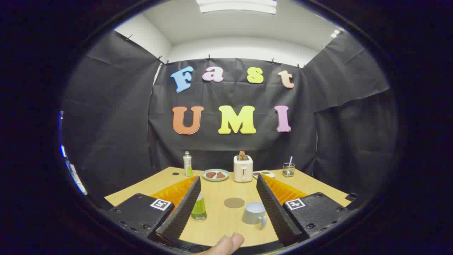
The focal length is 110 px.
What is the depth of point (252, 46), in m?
1.20
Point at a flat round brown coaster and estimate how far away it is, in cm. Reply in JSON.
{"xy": [234, 202], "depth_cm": 40.3}
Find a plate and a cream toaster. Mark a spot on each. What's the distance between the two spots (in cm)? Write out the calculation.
Plate: at (215, 174), depth ≈ 76.5 cm
Cream toaster: at (243, 168), depth ≈ 66.3 cm
Offset across the image ≈ 21.1 cm
Depth offset = 76.5 - 66.3 = 10.2 cm
Distance = sqrt(offset across the image^2 + depth offset^2) = sqrt(21.1^2 + 10.2^2) = 23.4 cm
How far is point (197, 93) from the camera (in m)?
1.08
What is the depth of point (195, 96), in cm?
107.2
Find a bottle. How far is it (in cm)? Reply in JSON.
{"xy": [199, 209], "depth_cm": 25.0}
